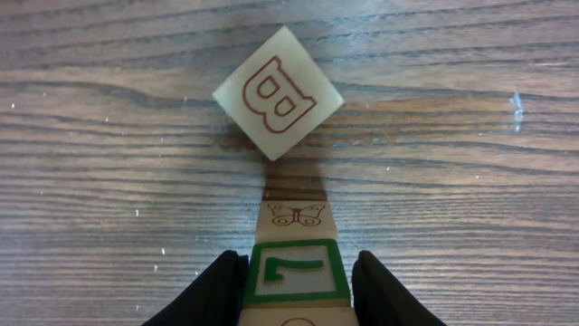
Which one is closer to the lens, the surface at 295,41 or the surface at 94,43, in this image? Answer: The surface at 295,41.
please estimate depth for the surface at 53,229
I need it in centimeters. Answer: 13.7 centimeters.
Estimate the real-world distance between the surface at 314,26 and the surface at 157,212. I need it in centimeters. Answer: 10.5 centimeters.
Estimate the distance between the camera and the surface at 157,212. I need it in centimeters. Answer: 13.5 centimeters.
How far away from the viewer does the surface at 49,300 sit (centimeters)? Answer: 15.0 centimeters.
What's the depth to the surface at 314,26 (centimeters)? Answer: 11.2 centimeters.
